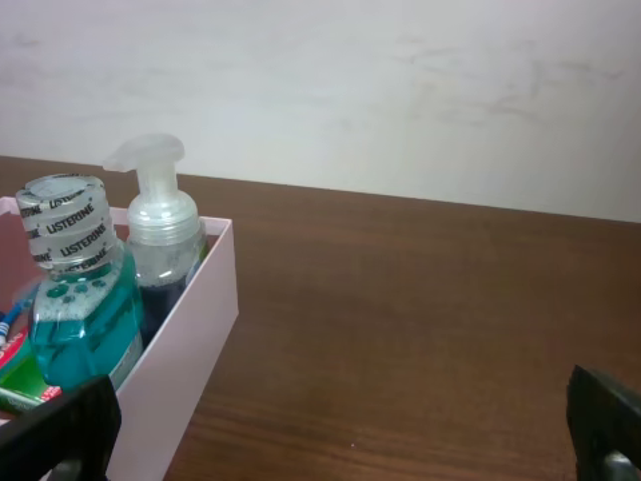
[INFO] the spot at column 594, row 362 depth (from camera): 14 inches
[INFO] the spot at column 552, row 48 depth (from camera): 20 inches
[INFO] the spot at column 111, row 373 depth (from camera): 7 inches
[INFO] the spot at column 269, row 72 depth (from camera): 22 inches
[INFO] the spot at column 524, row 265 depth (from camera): 19 inches
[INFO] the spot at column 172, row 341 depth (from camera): 10 inches
